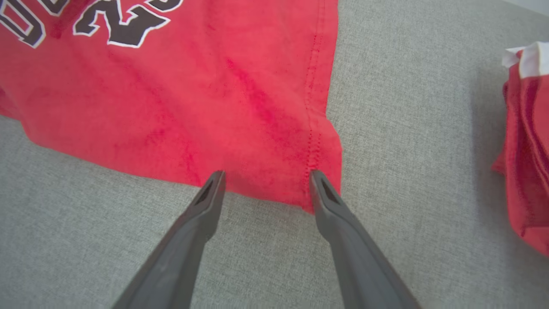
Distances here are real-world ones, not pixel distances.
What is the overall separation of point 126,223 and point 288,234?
0.094m

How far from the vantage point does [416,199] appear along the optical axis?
12.6 cm

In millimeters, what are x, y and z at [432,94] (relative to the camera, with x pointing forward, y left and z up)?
(151, -116, 43)

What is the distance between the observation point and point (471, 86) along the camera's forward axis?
15.7 centimetres

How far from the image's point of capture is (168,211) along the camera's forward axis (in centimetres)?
12.2

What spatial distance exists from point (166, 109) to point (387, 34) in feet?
0.595

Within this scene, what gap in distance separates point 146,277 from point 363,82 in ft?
0.527

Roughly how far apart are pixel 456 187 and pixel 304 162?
9.9 centimetres

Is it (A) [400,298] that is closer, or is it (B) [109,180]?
(A) [400,298]

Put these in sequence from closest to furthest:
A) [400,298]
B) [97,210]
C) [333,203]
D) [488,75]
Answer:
1. [400,298]
2. [333,203]
3. [97,210]
4. [488,75]

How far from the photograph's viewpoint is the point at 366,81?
151 mm

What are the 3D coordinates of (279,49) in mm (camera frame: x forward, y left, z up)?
(142, -4, 70)

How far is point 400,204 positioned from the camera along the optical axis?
0.408ft

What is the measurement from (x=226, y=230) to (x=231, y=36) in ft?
0.427

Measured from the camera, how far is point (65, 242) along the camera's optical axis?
119 millimetres

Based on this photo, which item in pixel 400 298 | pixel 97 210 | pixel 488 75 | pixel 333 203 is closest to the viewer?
pixel 400 298

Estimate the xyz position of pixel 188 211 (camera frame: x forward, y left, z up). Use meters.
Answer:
(0.080, 0.033, -0.022)

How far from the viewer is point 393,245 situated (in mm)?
119

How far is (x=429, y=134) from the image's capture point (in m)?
0.139

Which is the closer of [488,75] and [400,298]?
[400,298]

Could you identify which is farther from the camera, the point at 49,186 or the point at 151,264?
the point at 49,186

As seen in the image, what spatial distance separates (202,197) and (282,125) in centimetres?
6.2

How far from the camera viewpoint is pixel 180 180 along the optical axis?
12.4 centimetres
